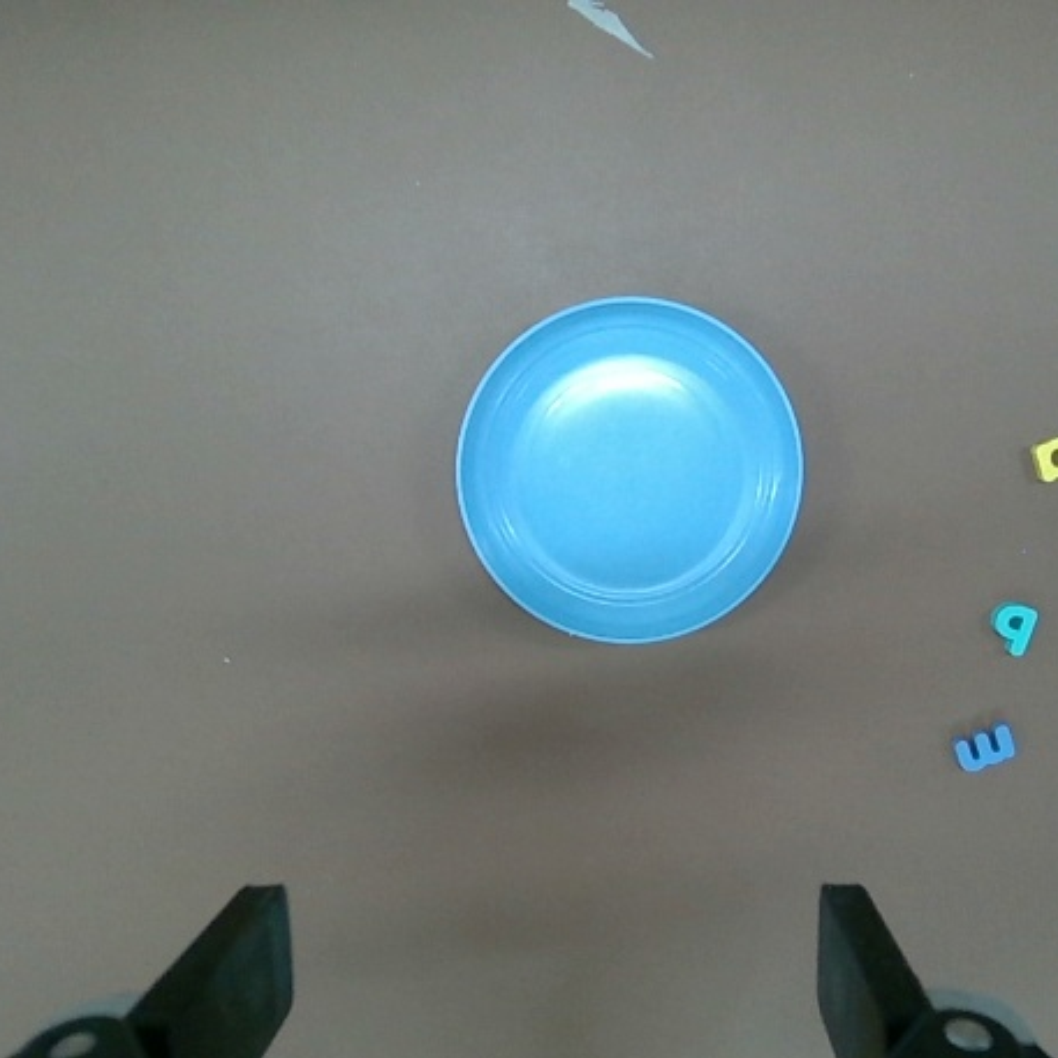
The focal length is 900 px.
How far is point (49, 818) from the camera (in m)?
0.55
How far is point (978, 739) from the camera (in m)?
0.57
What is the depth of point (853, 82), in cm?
50.3
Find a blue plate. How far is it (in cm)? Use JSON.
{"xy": [630, 445], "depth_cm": 52.6}
